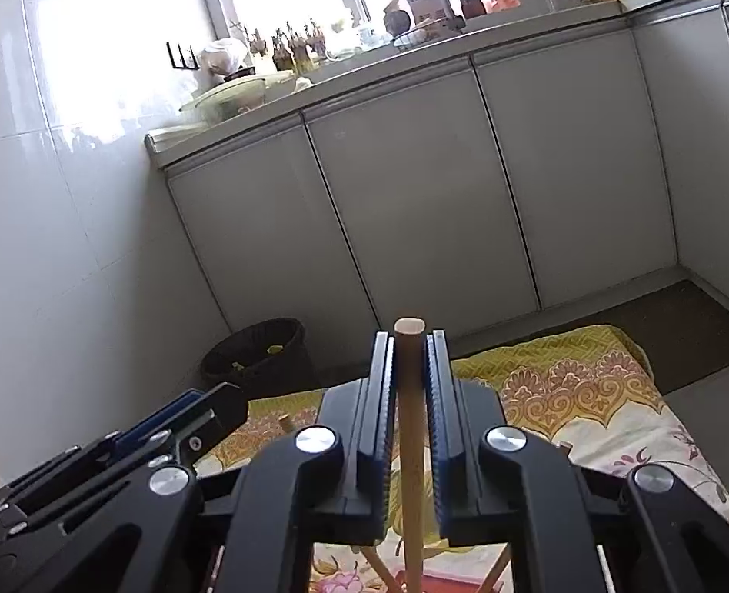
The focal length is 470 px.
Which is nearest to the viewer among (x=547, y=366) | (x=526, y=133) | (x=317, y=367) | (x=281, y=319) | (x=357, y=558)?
(x=357, y=558)

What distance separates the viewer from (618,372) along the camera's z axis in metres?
0.50

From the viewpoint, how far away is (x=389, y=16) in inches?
55.81

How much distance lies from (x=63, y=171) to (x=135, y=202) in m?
0.23

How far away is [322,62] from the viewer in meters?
1.50

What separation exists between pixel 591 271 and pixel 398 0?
1110mm

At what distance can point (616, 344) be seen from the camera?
1.812 feet

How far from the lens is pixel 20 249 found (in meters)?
0.63

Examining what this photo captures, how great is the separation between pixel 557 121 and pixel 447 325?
57.1 cm

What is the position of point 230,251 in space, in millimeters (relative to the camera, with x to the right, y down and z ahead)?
(-344, -109, 1176)

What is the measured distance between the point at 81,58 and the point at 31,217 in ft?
1.40

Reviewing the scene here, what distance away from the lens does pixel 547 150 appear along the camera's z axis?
989mm

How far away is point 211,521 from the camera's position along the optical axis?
72 millimetres

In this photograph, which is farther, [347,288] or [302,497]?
[347,288]

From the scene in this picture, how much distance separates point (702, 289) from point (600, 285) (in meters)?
0.29

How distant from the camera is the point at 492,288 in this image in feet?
3.75

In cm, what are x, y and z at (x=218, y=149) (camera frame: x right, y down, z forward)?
(-36.0, -34.5, 107.4)

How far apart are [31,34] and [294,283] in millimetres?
862

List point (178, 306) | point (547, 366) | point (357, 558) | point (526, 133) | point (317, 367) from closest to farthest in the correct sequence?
point (357, 558)
point (547, 366)
point (526, 133)
point (178, 306)
point (317, 367)

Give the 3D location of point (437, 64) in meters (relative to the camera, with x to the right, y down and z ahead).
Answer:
(0.155, -0.504, 0.942)

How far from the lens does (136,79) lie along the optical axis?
105.3cm

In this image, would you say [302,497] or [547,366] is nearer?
[302,497]

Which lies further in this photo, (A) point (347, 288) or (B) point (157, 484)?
(A) point (347, 288)
